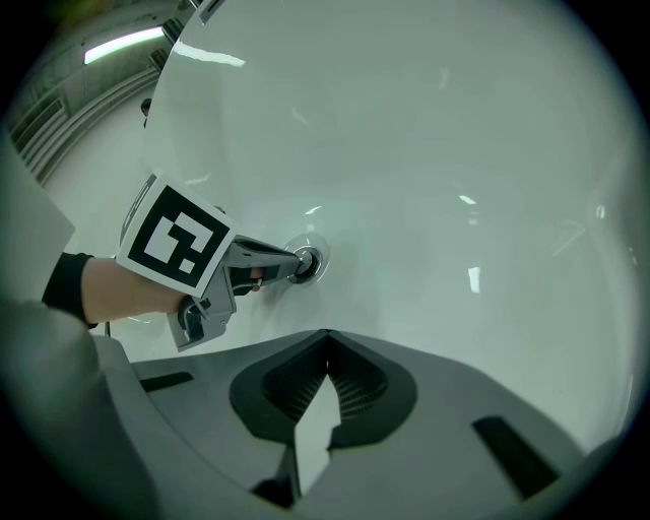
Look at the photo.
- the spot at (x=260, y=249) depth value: 19.3 cm.
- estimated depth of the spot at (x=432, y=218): 20.3 cm.
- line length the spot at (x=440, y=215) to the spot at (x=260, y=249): 26.3 cm.
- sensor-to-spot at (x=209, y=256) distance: 9.0 cm.
